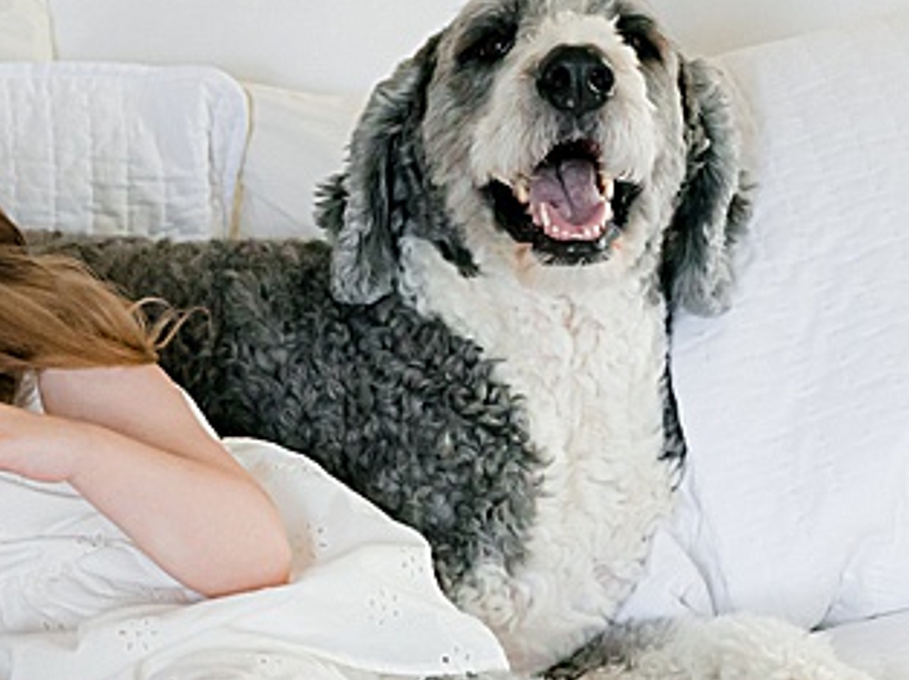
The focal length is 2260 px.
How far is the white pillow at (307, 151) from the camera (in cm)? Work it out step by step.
Edge pixels: (291, 88), (291, 239)
Physical size ≈ 13.2 cm
Size in pixels = 239 - 88 = 151 px
Distance = focal length × physical size / size in pixels = 2260 × 13.2 / 151 = 197.6 cm
